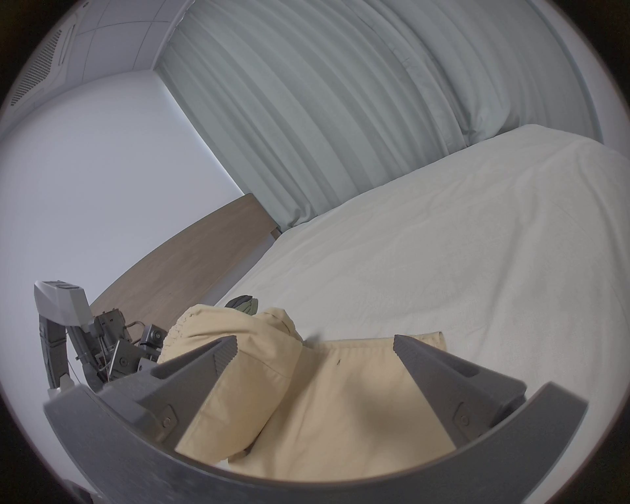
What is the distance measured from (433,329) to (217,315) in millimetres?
261

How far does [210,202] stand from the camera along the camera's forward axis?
3.803 ft

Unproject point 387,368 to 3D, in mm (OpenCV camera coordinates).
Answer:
(82, 128, 158)

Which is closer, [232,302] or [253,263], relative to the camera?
[232,302]

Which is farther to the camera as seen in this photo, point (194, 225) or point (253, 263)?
point (253, 263)

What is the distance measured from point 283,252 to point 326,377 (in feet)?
2.621

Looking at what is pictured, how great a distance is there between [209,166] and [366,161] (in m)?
1.248

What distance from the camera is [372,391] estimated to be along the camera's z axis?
14.6 cm

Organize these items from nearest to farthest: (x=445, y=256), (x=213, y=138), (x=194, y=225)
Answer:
(x=445, y=256)
(x=194, y=225)
(x=213, y=138)

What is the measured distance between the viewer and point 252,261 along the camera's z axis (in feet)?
4.008

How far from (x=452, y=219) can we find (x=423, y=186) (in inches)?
13.11

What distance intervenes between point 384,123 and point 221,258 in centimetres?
129.3

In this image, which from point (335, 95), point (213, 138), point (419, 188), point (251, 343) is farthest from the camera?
point (213, 138)

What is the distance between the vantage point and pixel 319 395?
0.176 meters

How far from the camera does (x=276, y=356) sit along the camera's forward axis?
0.166 m

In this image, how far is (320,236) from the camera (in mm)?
801

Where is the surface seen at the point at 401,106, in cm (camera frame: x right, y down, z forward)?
(47.8, -80.4, 68.9)

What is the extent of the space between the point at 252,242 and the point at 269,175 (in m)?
0.536

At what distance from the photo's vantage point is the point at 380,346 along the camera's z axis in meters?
0.195

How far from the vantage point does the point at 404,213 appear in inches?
19.30

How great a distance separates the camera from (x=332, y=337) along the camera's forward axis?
0.275m

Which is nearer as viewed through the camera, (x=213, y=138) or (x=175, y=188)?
(x=175, y=188)

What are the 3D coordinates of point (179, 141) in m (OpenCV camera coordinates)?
(-1.131, -0.933, 1.030)
